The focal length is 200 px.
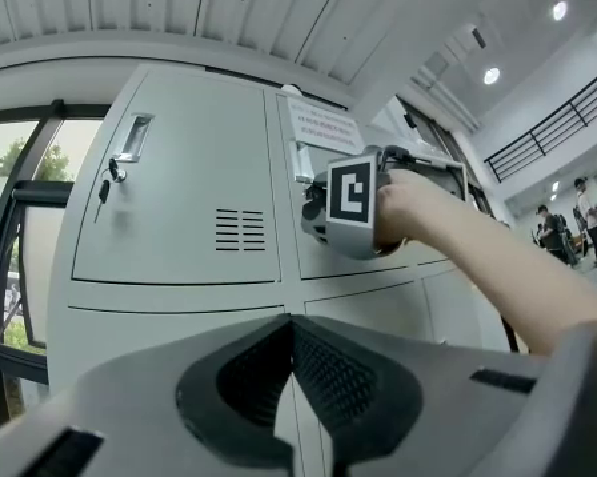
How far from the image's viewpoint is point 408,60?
0.975 metres

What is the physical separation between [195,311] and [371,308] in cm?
26.6

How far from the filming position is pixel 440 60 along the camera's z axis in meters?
2.861

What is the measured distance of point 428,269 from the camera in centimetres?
43.4

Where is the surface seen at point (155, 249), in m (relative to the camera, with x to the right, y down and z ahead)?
(-0.173, 0.017, 0.213)

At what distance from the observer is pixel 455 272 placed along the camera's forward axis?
495 mm

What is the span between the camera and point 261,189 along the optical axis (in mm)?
305

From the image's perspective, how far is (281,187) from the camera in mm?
324

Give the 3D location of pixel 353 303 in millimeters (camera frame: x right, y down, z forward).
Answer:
(88, 104, 314)

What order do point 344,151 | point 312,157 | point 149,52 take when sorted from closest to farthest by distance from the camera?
point 312,157, point 344,151, point 149,52

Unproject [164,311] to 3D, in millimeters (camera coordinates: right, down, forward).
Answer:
(-150, 86, 199)

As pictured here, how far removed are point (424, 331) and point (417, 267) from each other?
5.40 inches

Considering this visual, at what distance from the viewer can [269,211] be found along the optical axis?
0.300m

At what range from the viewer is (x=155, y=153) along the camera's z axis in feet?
0.796

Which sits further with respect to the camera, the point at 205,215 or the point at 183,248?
the point at 205,215

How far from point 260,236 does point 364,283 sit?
0.192 m

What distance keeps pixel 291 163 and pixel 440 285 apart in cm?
45.2

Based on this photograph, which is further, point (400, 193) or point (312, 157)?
point (312, 157)

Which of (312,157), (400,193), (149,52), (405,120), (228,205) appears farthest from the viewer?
(405,120)

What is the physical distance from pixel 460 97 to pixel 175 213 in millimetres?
6557

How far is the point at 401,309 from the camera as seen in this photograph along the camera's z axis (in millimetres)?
356

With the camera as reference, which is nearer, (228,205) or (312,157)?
(228,205)

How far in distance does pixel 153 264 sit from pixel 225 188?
143mm
